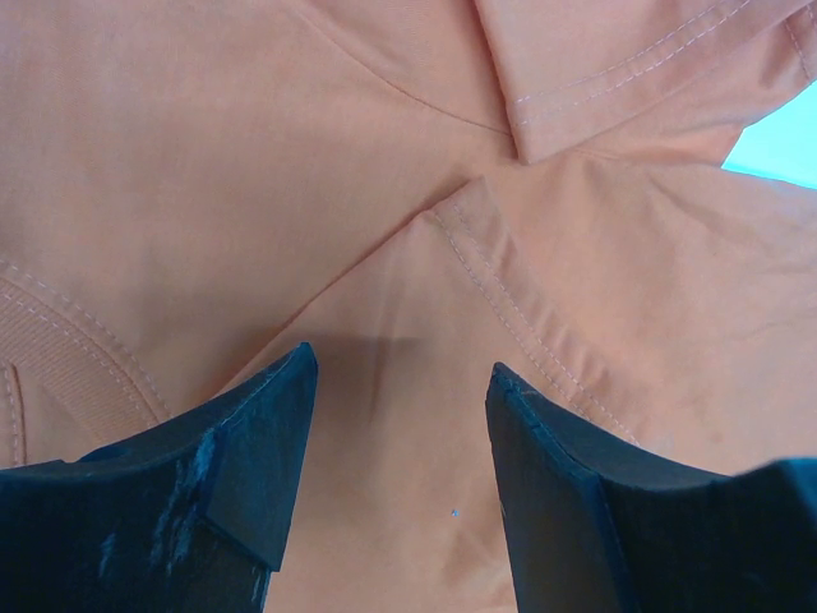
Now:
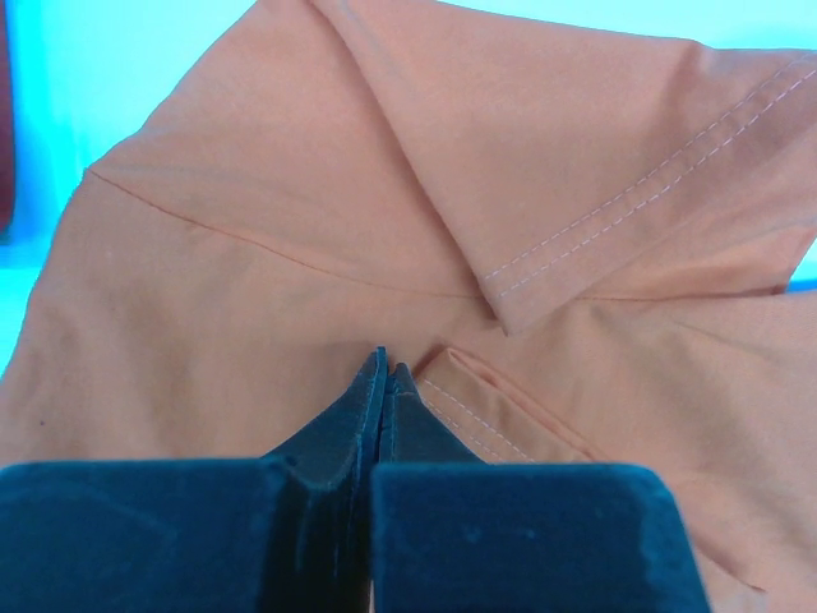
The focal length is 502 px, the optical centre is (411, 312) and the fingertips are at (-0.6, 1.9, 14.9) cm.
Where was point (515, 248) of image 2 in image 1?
[542, 82]
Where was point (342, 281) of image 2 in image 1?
[377, 80]
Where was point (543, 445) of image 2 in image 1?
[531, 291]
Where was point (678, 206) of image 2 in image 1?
[669, 77]
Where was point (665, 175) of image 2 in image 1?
[661, 51]
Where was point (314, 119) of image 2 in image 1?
out of view
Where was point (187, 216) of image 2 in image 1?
out of view
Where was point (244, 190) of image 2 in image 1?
out of view
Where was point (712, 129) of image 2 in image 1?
[701, 17]
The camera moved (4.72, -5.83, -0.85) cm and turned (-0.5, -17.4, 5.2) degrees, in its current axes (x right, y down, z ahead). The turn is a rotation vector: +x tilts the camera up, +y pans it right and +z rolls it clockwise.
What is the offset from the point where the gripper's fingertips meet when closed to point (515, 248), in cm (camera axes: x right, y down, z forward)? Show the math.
In image 1: (542, 82)
Lens distortion: small
With the camera's turn undone = (542, 82) rotated by (0.5, 17.4, -5.2) degrees = (699, 25)
Disparity in y = 25 - 248 = -223 px
Pixels from centre = 25 - 312 = -287 px
Depth = (focal length · move down - pixels from centre · move ahead) / disparity = (502 · (-5.83) - (-287) · (-0.85)) / (-223) = (-2926.66 - 243.95) / (-223) = -3170.61 / (-223) = 14.2 cm
Right of the camera = (x - centre x) · depth / focal length = (515 - 411) · 14.2 / 502 = 2.9 cm
Down from the camera = (y - centre y) · depth / focal length = (248 - 312) · 14.2 / 502 = -1.8 cm
Offset = (right, down, depth) - fingertips = (2.9, -1.8, 14.2) - (-0.6, 1.9, 14.9) = (3.5, -3.7, -0.7) cm
Is that point where the fingertips would close? no
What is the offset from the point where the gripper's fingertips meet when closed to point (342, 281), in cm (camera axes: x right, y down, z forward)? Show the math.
In image 1: (377, 80)
Lens distortion: small
With the camera's turn undone = (377, 80) rotated by (0.5, 17.4, -5.2) degrees = (510, 67)
Disparity in y = 67 - 281 = -214 px
Pixels from centre = 67 - 312 = -245 px
Depth = (focal length · move down - pixels from centre · move ahead) / disparity = (502 · (-5.83) - (-245) · (-0.85)) / (-214) = (-2926.66 - 208.25) / (-214) = -3134.91 / (-214) = 14.6 cm
Right of the camera = (x - centre x) · depth / focal length = (342 - 411) · 14.6 / 502 = -2.0 cm
Down from the camera = (y - centre y) · depth / focal length = (281 - 312) · 14.6 / 502 = -0.9 cm
Offset = (right, down, depth) - fingertips = (-2.0, -0.9, 14.6) - (-0.6, 1.9, 14.9) = (-1.4, -2.8, -0.3) cm
Is that point where the fingertips would close? no
